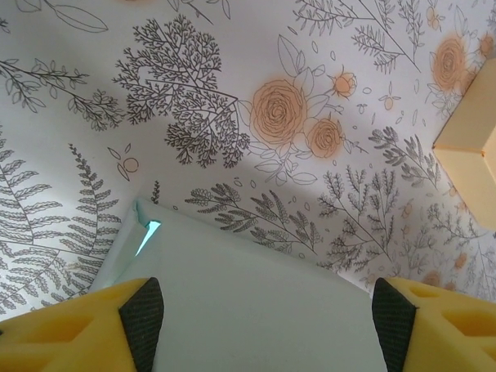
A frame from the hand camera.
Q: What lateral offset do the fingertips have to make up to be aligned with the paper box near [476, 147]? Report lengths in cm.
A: 16.8 cm to the right or so.
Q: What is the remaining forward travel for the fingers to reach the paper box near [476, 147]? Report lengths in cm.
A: I'd say 16.5 cm.
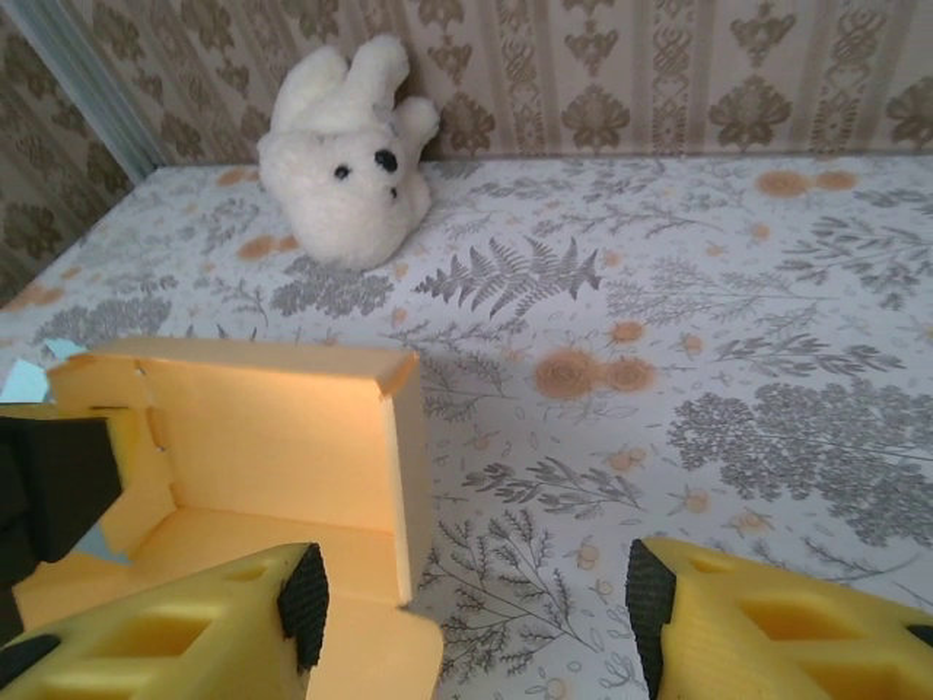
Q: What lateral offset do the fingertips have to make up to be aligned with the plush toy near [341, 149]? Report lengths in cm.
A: 10.6 cm to the left or so.
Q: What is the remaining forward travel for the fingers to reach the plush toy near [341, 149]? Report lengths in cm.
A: I'd say 43.4 cm.
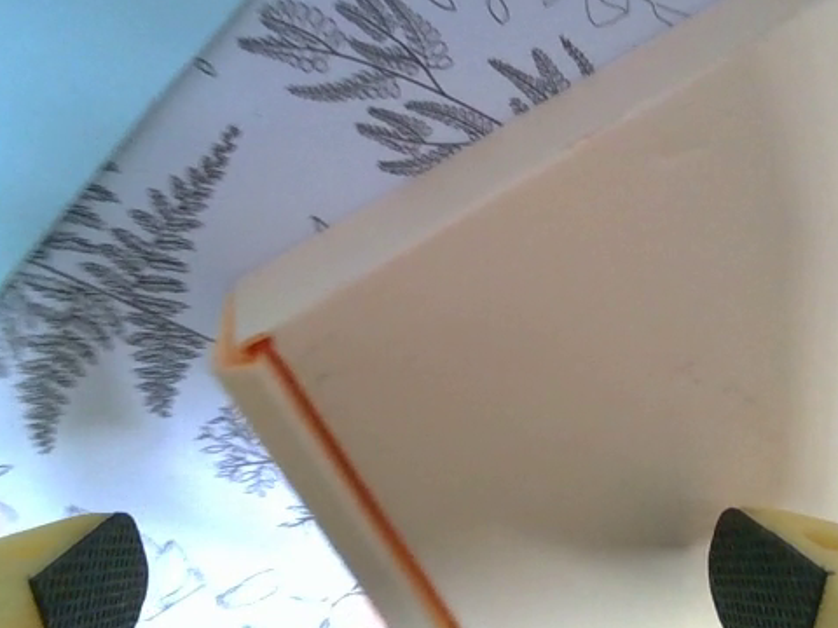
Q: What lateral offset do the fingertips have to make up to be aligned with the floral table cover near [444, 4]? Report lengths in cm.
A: 0.3 cm to the right or so.
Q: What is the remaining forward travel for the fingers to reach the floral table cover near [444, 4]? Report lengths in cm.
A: I'd say 5.3 cm.
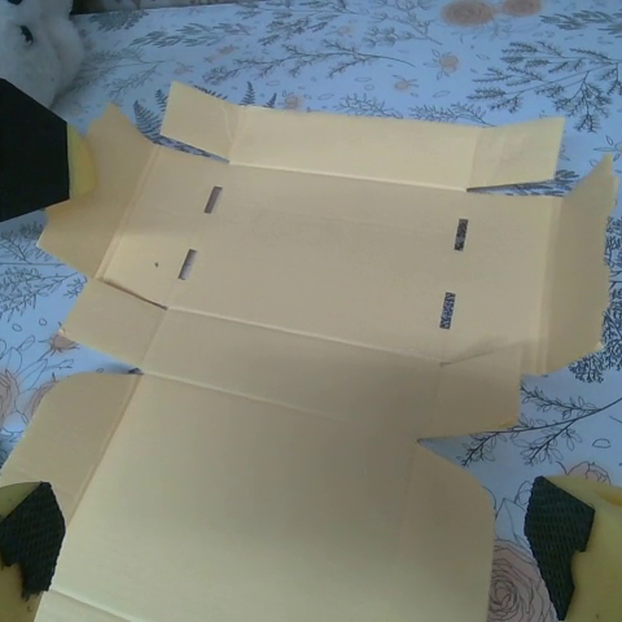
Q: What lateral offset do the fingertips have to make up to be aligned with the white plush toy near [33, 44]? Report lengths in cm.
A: 17.9 cm to the left or so.
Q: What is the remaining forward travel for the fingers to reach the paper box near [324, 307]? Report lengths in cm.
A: I'd say 17.3 cm.
